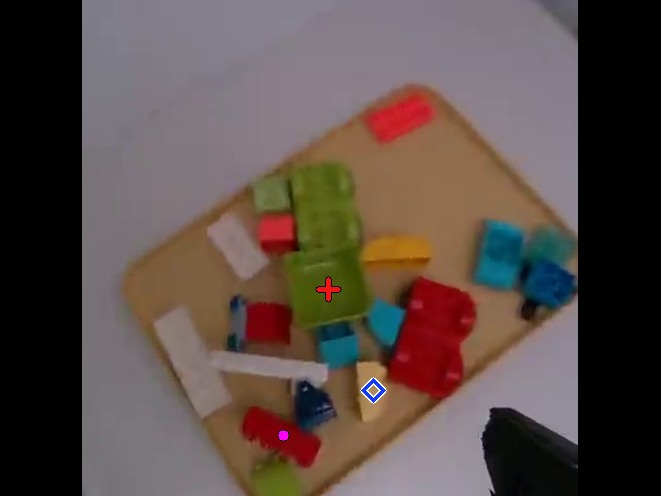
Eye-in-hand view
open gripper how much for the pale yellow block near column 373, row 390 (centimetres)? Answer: 2.7cm
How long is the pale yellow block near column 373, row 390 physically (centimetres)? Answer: 4.5cm
